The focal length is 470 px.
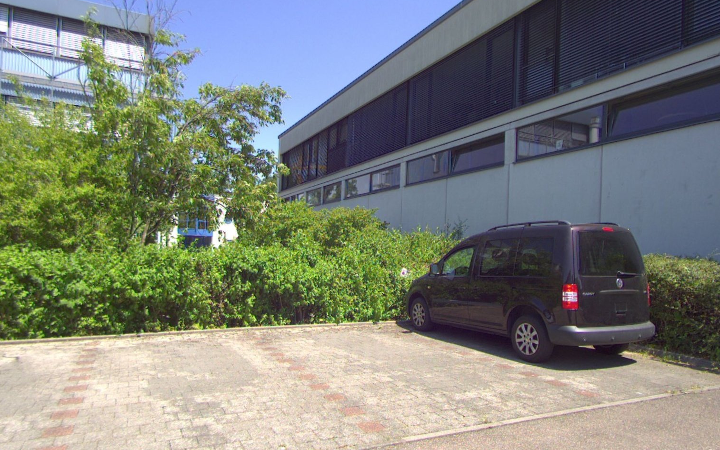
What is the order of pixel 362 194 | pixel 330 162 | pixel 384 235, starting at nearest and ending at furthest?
pixel 384 235 < pixel 362 194 < pixel 330 162

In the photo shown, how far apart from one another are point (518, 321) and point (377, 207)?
46.3ft

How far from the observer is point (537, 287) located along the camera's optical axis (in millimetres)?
6344

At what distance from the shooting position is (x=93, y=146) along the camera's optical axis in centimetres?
845

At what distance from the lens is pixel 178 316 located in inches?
315

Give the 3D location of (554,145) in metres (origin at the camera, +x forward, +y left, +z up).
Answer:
(12.83, -5.14, 2.03)

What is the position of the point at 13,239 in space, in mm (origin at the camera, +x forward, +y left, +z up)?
(8154, 6247, -252)

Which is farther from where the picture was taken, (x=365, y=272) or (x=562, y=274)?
(x=365, y=272)

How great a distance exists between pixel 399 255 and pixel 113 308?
6.68 m

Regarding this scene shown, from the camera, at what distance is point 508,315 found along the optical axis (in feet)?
22.4

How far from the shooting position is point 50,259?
7.08 m

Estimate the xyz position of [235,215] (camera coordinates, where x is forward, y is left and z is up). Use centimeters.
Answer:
(1106, 298, 22)

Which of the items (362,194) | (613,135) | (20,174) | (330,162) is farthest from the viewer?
(330,162)

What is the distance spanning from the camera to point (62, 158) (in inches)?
316

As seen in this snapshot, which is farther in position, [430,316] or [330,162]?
[330,162]

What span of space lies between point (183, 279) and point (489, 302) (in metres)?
4.97

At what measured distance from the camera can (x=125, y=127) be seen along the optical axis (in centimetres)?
794

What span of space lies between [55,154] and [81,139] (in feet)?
2.96

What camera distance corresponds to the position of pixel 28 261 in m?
7.01

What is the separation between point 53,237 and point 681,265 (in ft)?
32.5

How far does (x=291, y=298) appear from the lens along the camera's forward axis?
28.6ft

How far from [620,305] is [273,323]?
18.4ft

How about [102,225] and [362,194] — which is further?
[362,194]
